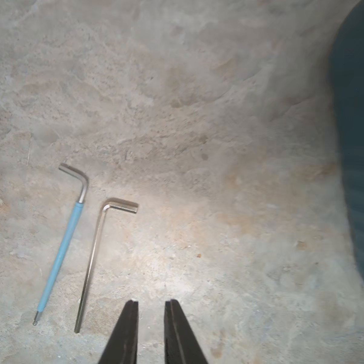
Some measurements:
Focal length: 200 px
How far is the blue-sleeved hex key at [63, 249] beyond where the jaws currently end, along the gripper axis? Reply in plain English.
The approach depth from the fingertips to the blue-sleeved hex key at [63, 249] is about 7.9 centimeters.

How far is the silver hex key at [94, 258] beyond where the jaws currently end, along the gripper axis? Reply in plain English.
The approach depth from the fingertips to the silver hex key at [94, 258] is about 7.6 centimeters.

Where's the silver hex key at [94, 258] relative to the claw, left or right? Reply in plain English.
To center on the silver hex key at [94, 258], the arm must translate left.

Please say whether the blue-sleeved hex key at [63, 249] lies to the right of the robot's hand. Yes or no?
No.

